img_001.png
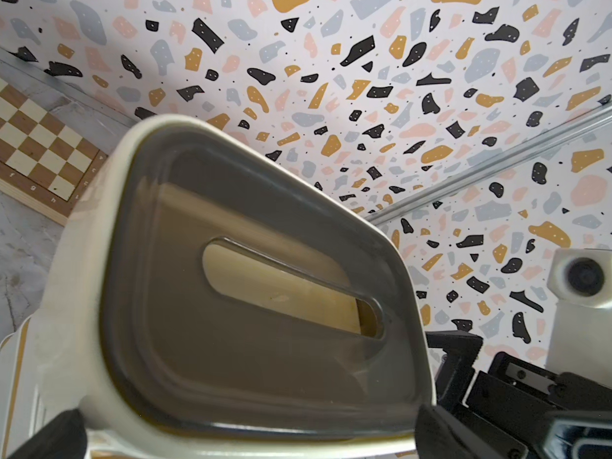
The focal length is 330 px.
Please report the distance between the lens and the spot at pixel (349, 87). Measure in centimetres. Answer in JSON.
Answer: {"answer_cm": 62}
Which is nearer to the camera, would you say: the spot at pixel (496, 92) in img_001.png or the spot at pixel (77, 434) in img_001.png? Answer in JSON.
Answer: {"answer": "spot at pixel (77, 434) in img_001.png"}
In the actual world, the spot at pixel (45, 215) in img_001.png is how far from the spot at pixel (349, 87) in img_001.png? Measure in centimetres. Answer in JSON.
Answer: {"answer_cm": 52}
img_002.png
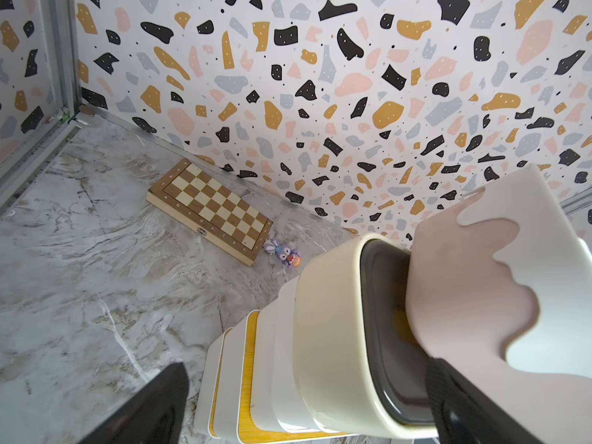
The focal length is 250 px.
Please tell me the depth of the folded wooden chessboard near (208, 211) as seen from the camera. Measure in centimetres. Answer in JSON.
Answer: {"answer_cm": 54}
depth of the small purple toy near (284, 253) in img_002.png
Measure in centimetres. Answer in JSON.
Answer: {"answer_cm": 59}
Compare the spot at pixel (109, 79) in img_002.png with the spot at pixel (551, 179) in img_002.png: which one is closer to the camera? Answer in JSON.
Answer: {"answer": "spot at pixel (109, 79) in img_002.png"}
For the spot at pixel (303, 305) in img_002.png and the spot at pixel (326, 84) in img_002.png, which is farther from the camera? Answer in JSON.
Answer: {"answer": "spot at pixel (326, 84) in img_002.png"}
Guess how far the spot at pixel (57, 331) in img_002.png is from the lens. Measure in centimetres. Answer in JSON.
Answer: {"answer_cm": 35}
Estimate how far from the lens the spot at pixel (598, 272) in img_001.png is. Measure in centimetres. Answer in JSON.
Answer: {"answer_cm": 22}
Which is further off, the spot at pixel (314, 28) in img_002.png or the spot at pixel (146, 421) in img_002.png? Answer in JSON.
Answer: {"answer": "spot at pixel (314, 28) in img_002.png"}
